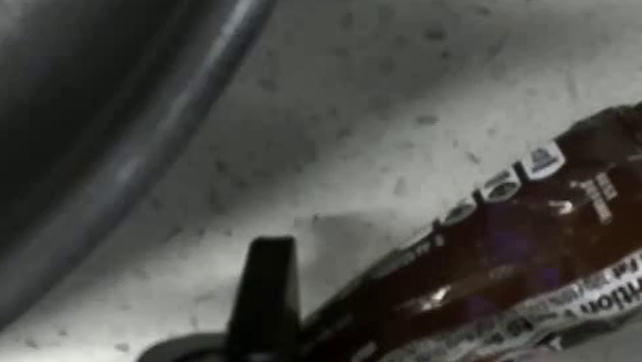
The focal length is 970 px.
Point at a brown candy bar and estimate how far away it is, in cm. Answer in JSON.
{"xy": [588, 236], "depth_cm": 15.7}
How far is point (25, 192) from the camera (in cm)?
12.9
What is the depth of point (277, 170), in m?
0.18
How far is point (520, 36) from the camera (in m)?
0.17
